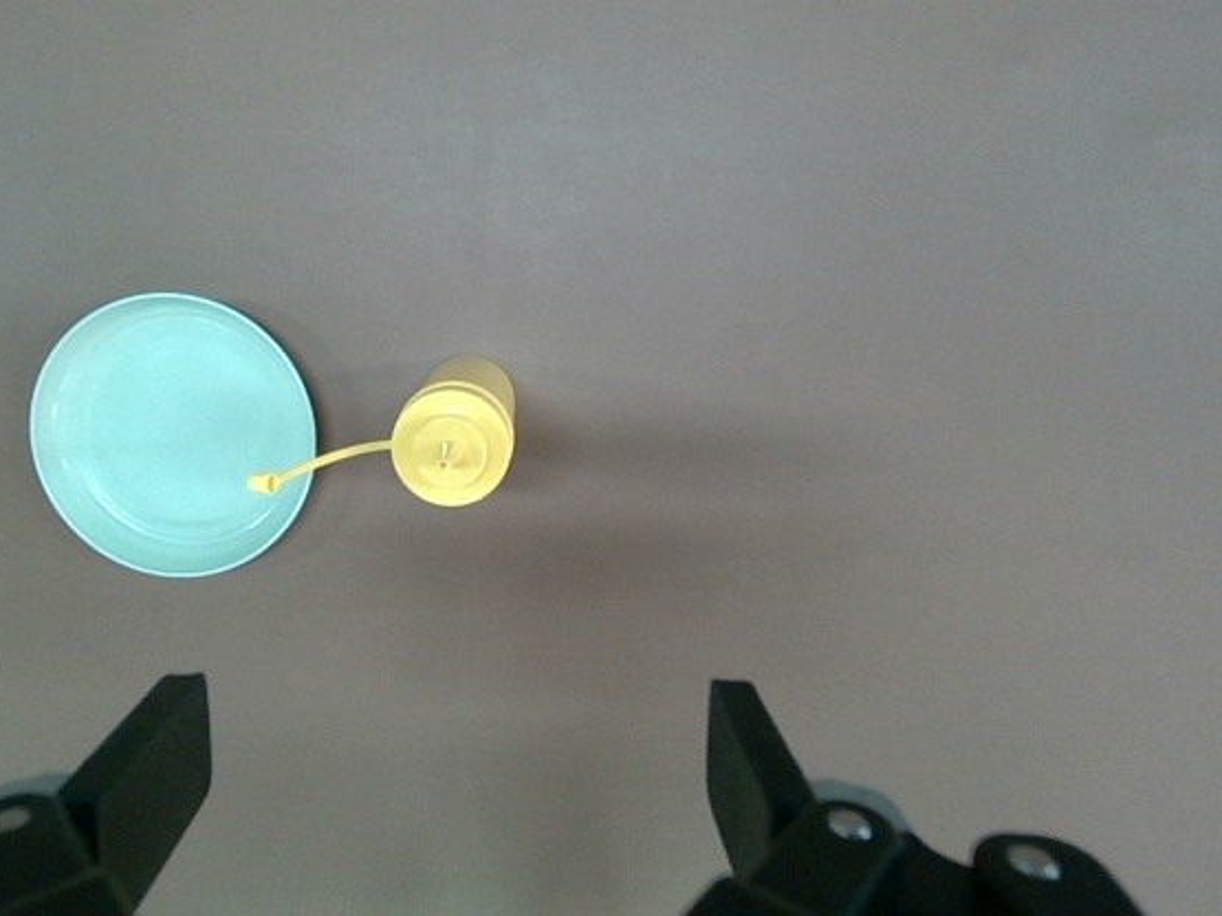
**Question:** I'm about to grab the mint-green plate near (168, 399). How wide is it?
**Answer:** ~19.6 cm

